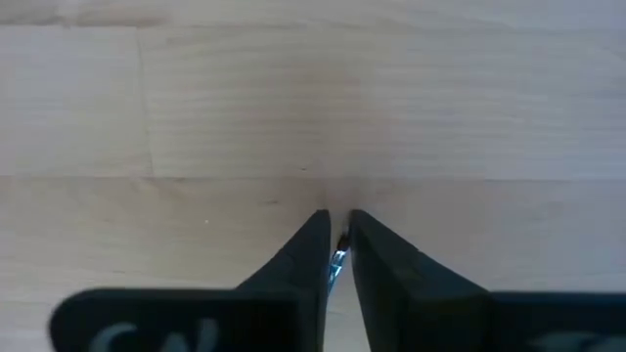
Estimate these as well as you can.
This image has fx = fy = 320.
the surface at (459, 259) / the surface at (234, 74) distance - 100 millimetres.
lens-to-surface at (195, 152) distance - 108 millimetres.
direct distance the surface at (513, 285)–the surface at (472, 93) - 70 millimetres.
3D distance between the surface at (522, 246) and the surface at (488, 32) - 74 millimetres.
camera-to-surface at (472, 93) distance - 103 millimetres.
